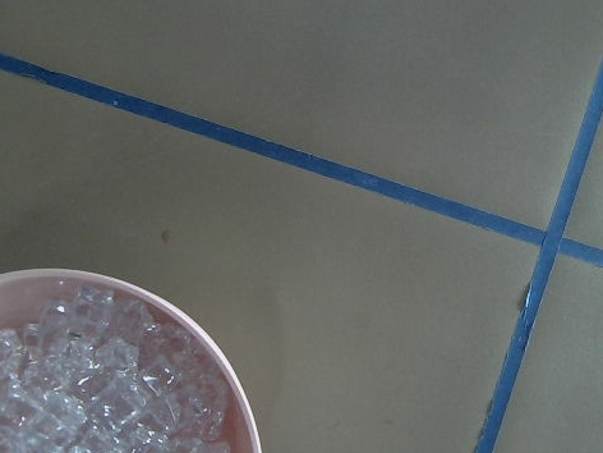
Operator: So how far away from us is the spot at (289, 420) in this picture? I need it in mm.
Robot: about 375 mm
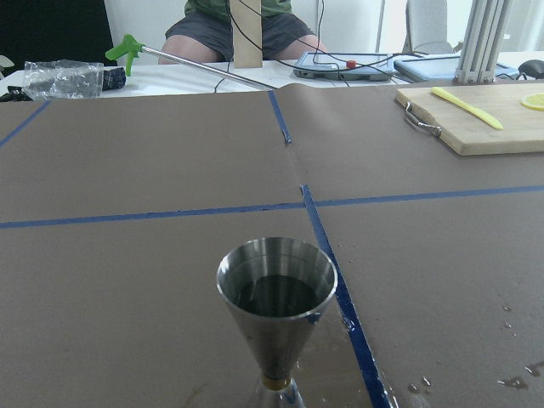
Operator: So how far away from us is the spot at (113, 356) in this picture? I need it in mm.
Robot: about 261 mm
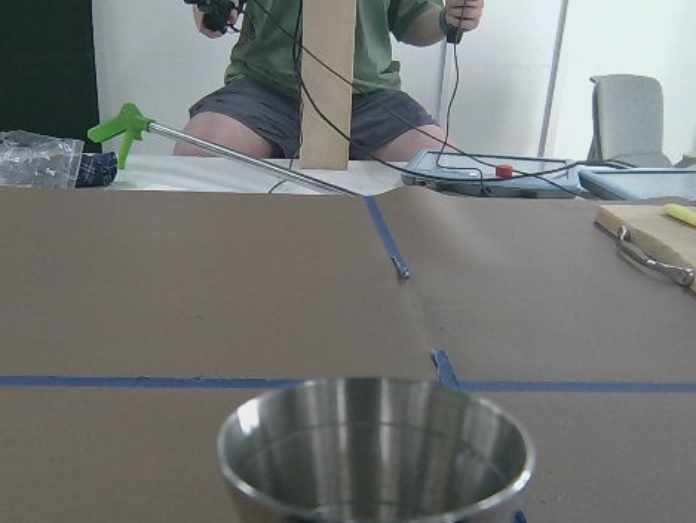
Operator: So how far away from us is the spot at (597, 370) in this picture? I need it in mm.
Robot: about 395 mm
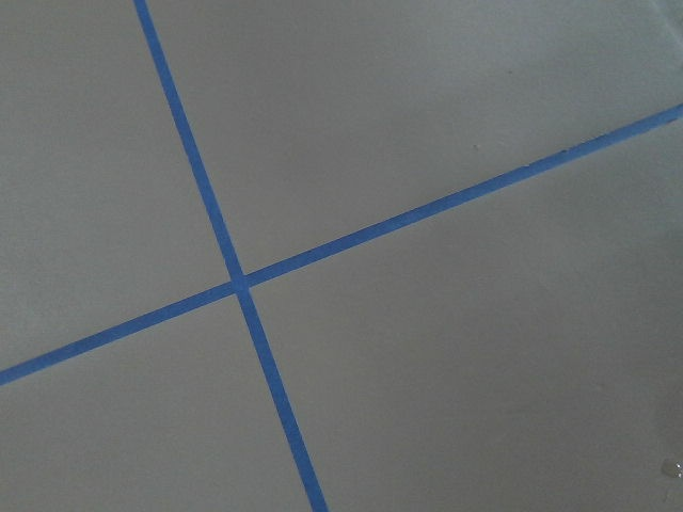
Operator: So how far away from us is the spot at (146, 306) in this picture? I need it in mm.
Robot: about 364 mm
